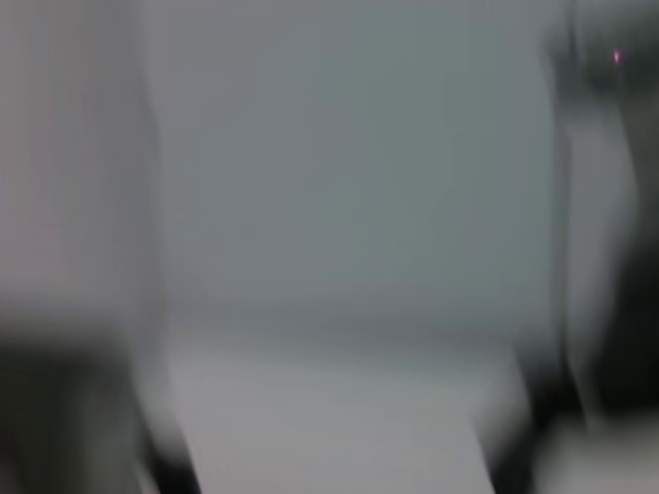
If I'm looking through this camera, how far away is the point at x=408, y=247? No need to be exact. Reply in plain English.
The point at x=408, y=247 has a depth from the camera of 93 cm.
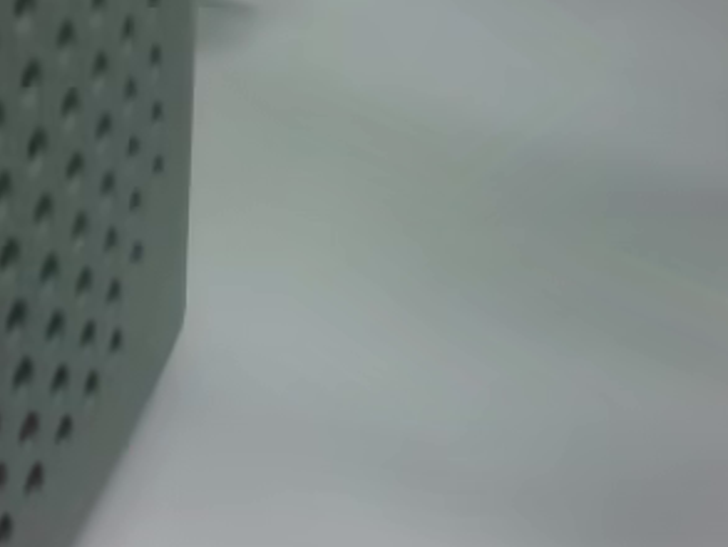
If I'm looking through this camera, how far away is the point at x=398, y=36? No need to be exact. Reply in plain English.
The point at x=398, y=36 has a depth from the camera of 39 cm.
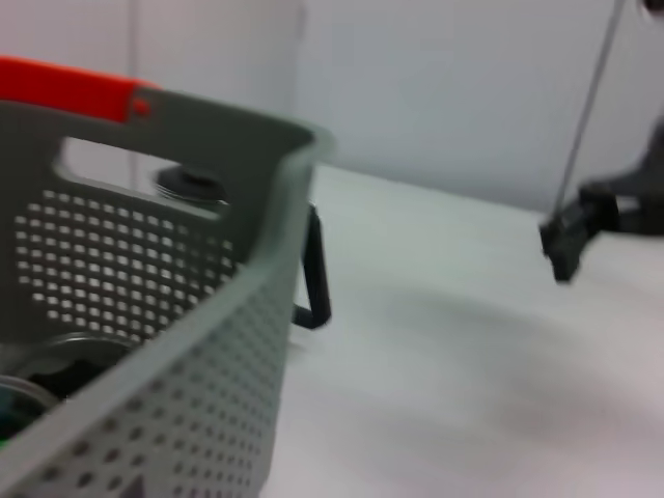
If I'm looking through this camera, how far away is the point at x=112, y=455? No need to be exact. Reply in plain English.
The point at x=112, y=455 has a depth from the camera of 17 cm.
